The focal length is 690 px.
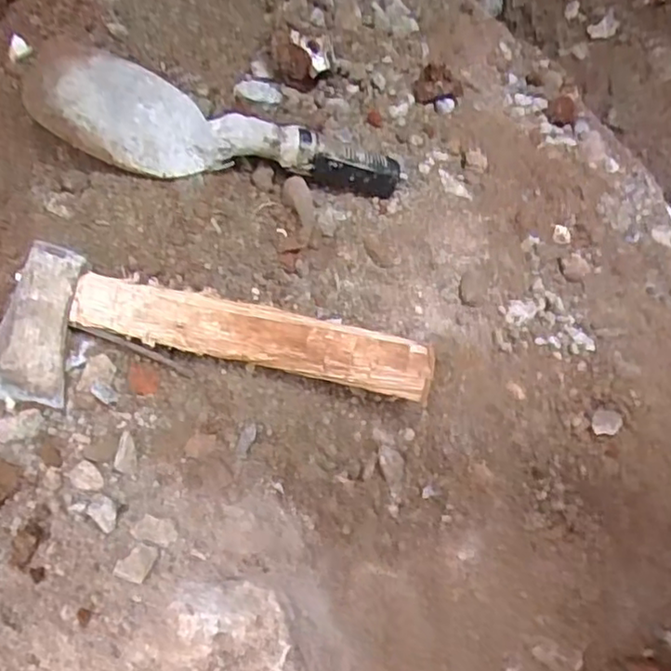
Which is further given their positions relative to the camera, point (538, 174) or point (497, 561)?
point (538, 174)

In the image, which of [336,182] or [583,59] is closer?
[336,182]

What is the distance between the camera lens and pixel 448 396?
498mm

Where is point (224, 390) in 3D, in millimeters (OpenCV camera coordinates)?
(-72, 36, 447)

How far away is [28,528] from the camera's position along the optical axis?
0.393 meters

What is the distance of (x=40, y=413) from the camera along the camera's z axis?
0.421 m

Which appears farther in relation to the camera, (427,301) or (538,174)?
(538,174)

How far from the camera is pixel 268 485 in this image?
0.427 meters

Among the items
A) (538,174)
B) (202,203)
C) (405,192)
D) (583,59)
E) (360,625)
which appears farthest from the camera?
(583,59)

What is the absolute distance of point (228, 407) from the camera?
1.456 ft

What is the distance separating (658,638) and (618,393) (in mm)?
219

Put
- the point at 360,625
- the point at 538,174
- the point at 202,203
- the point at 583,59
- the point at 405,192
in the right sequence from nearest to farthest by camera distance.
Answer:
the point at 360,625 → the point at 202,203 → the point at 405,192 → the point at 538,174 → the point at 583,59

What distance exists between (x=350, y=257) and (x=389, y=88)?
19.1 centimetres

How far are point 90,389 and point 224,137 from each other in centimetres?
19.2

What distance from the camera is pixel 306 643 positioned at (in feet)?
1.335

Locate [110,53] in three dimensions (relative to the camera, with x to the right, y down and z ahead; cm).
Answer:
(-15.7, -19.7, 48.2)

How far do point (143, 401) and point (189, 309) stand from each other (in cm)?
6.5

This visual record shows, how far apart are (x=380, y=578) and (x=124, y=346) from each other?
0.714ft

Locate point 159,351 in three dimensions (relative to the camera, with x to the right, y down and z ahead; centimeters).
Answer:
(-11.2, 1.0, 44.0)

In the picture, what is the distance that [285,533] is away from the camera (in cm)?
41.7

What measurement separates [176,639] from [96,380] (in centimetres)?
16.2

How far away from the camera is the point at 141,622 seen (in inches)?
14.87

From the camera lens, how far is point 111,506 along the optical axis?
397mm
